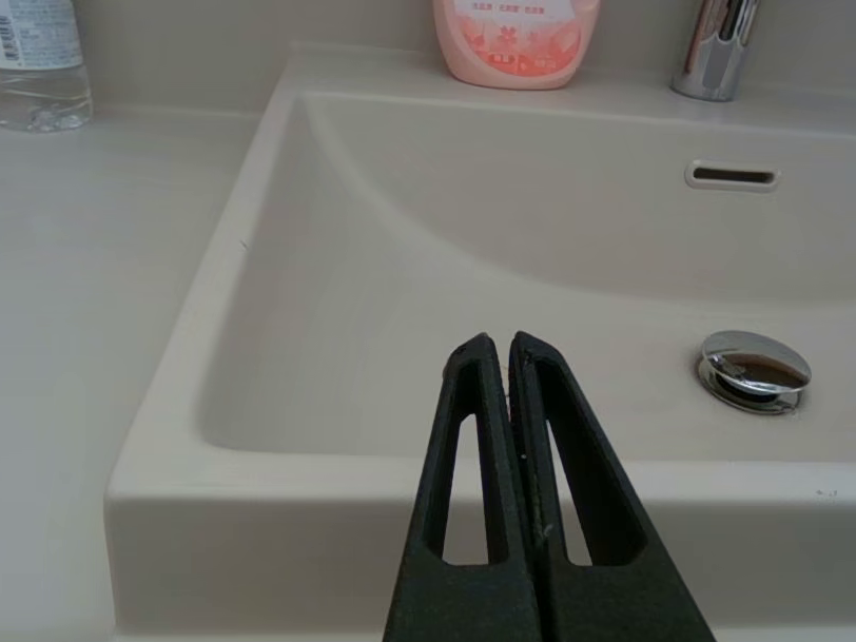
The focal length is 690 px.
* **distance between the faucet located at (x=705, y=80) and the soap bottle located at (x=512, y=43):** 0.153 m
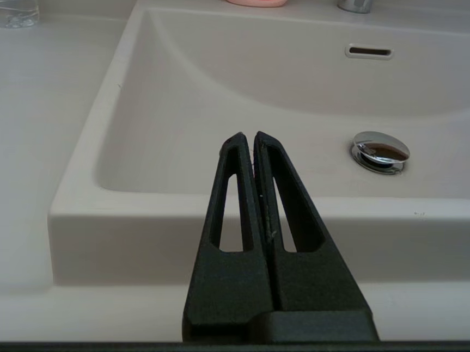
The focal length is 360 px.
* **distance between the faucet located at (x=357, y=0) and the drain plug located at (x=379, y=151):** 0.230 m
